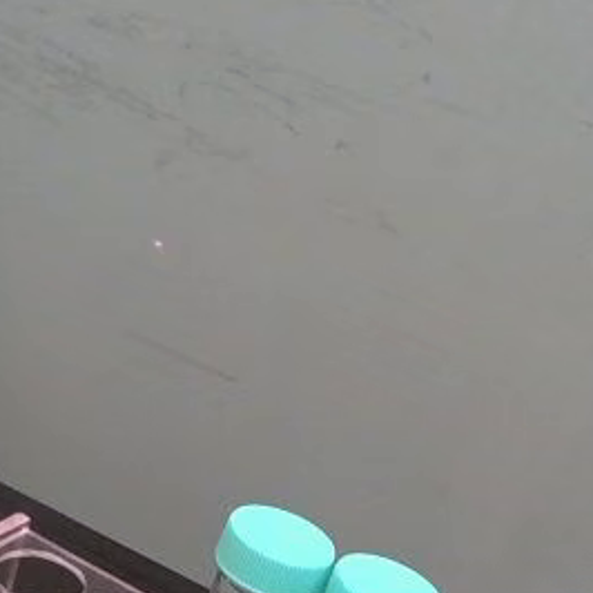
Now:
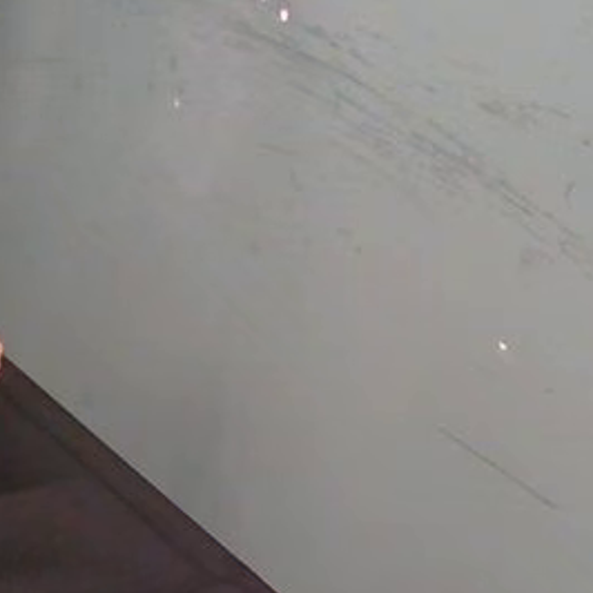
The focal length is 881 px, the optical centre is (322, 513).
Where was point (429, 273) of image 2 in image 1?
[78, 185]
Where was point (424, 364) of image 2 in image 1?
[93, 272]
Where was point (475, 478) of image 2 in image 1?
[161, 368]
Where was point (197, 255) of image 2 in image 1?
out of view
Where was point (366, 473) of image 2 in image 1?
[64, 385]
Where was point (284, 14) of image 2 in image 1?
out of view
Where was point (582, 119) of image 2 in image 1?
[179, 24]
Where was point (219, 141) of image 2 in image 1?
out of view
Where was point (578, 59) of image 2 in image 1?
out of view
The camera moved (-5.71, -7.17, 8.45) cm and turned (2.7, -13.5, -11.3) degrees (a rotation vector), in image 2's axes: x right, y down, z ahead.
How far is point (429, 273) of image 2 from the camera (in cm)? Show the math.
Same point in image 1: (78, 185)
Lens distortion: small
Without the rotation = (78, 185) rotated by (-2.7, 13.5, 11.3) degrees = (354, 220)
Shift in x = 354 − 429 = -75 px
Pixels from centre = 354 − 322 = 32 px
Depth = (focal length × move right − pixels from centre × move ahead) ÷ shift = (881 × (-5.71) − 32 × 8.45) ÷ (-75) = (-5030.51 − 270.4) ÷ (-75) = -5300.91 ÷ (-75) = 70.7 cm
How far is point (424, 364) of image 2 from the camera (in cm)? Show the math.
Same point in image 1: (93, 272)
Lens distortion: small
Without the rotation = (93, 272) rotated by (-2.7, 13.5, 11.3) degrees = (351, 303)
Shift in x = 351 − 424 = -73 px
Pixels from centre = 351 − 322 = 29 px
Depth = (focal length × move right − pixels from centre × move ahead) ÷ shift = (881 × (-5.71) − 29 × 8.45) ÷ (-73) = (-5030.51 − 245.05) ÷ (-73) = -5275.56 ÷ (-73) = 72.3 cm
